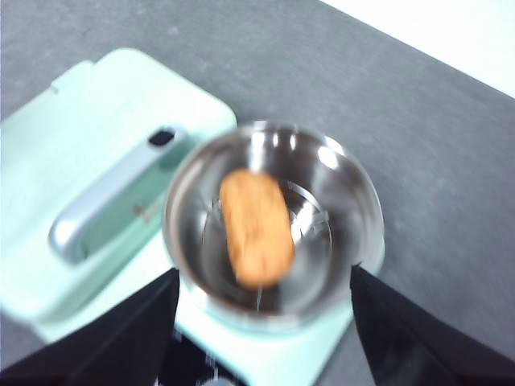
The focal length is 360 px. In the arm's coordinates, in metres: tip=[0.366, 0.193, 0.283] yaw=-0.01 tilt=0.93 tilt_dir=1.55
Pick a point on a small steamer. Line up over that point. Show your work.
Small steamer: at (342, 233)
Where the gripper would land: (257, 360)
Offset right in the picture ≈ 0.068 m
Offset up in the picture ≈ 0.091 m
Picture right, in the arm's axes = (cos(yaw), sin(yaw)) = (cos(-0.01), sin(-0.01)) = (1.000, -0.010)
Picture up, in the arm's axes = (-sin(yaw), cos(yaw)) = (0.010, 1.000)
Move = offset right × picture right + offset up × picture up = 0.068 × (1.000, -0.010) + 0.091 × (0.010, 1.000) = (0.069, 0.090) m
New position = tip + move = (0.366, 0.193) + (0.069, 0.090) = (0.435, 0.283) m
Distance to move = √(0.069² + 0.090²) = 0.113 m
Lined up before moving (within 0.02 m)? 0.113 ≥ 0.02, so no
